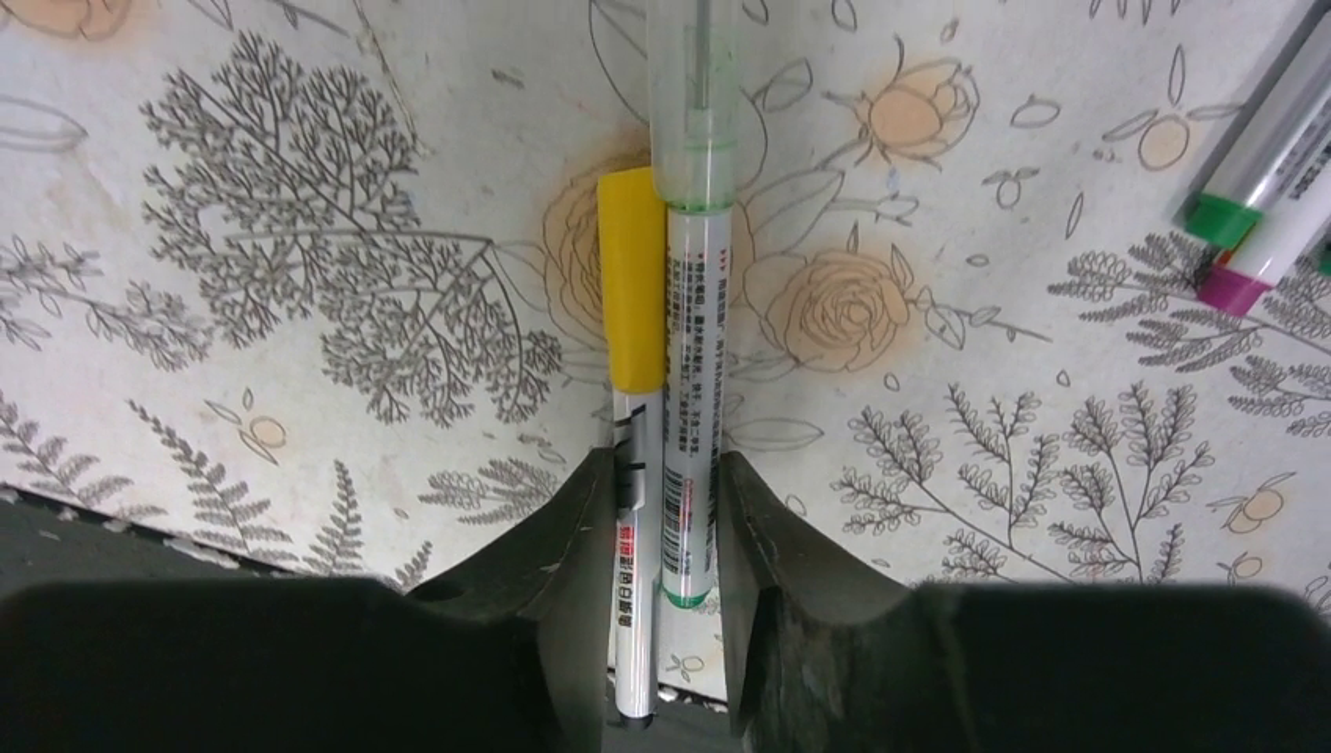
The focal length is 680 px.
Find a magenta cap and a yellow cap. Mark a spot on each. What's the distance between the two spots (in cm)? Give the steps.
Magenta cap: at (1231, 291), depth: about 12.7 cm
Yellow cap: at (630, 210), depth: about 11.6 cm
Difference in the image plane: about 11.4 cm
Depth difference = 12.7 - 11.6 = 1.1 cm
Total distance = sqrt(difference in the image plane^2 + depth difference^2) = sqrt(11.4^2 + 1.1^2) = 11.5 cm
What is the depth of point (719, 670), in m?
0.18
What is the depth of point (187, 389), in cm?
14.1
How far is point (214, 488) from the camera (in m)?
0.15
